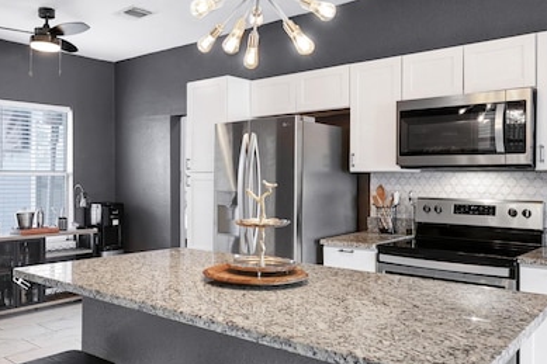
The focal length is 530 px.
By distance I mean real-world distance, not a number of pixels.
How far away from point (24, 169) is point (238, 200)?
275 centimetres

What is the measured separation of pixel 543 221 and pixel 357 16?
1.98 metres

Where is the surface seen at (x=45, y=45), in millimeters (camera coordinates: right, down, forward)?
(-1795, -1076, 3996)

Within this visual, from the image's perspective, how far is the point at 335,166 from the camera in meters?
4.03

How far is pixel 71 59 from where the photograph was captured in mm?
5722

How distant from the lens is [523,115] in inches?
123

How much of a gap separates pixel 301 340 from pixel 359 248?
228 centimetres

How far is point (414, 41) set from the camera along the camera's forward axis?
3925 mm

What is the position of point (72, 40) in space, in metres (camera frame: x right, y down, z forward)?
(-2.05, -1.45, 5.18)

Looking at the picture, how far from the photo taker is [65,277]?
1940 millimetres

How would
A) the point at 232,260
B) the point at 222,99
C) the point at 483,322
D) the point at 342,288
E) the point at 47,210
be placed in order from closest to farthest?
1. the point at 483,322
2. the point at 342,288
3. the point at 232,260
4. the point at 222,99
5. the point at 47,210

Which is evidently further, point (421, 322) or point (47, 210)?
point (47, 210)

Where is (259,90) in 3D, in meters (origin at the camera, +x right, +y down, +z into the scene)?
(-0.13, -0.77, 4.48)

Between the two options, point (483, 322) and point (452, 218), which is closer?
point (483, 322)

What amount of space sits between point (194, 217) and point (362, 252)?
169 cm

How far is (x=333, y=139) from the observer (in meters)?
4.03

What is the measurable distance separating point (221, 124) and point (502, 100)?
2.02 meters

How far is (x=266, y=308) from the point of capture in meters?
1.57

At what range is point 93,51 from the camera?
5604mm

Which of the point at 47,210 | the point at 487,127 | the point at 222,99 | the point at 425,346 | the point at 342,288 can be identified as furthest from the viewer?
the point at 47,210

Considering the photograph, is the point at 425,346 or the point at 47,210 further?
the point at 47,210

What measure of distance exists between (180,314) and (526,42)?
2.68m

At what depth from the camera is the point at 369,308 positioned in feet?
5.30
